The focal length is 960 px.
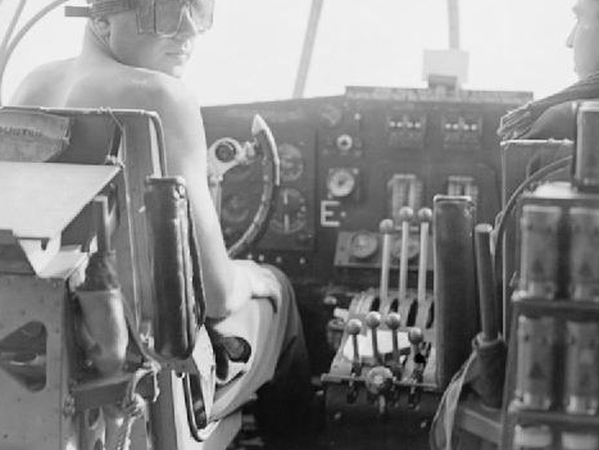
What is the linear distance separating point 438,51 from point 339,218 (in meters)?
0.69

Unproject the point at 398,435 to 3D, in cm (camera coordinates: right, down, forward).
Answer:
(26, 56, 261)

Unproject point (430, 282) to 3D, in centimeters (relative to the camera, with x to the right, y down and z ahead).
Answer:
(44, 19, 328)

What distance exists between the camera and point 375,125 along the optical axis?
3382 mm

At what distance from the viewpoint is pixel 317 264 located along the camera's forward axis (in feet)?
11.3

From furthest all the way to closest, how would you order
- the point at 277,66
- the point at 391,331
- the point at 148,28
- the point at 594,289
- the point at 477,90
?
1. the point at 277,66
2. the point at 477,90
3. the point at 391,331
4. the point at 148,28
5. the point at 594,289

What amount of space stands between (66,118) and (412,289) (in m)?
1.84

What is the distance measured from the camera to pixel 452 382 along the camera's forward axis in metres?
1.73

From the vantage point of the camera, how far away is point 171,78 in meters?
1.91

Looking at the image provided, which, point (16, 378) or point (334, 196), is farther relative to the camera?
point (334, 196)

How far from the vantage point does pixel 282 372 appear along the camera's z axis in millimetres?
2676

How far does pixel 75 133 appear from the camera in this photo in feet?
5.49

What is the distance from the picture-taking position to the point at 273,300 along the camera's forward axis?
2.48 meters

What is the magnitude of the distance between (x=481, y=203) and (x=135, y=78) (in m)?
1.76

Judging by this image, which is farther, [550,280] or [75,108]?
[75,108]

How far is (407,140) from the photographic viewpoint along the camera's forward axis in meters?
3.35

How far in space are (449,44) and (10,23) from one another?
2.77m

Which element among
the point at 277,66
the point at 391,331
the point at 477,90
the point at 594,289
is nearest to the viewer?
the point at 594,289

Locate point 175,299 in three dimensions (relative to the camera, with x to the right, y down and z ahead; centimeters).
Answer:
(-22, 13, 170)

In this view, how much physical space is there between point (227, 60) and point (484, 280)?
540cm

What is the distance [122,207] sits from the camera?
1719mm

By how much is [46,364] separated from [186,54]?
32.7 inches

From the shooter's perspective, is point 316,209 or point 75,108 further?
point 316,209
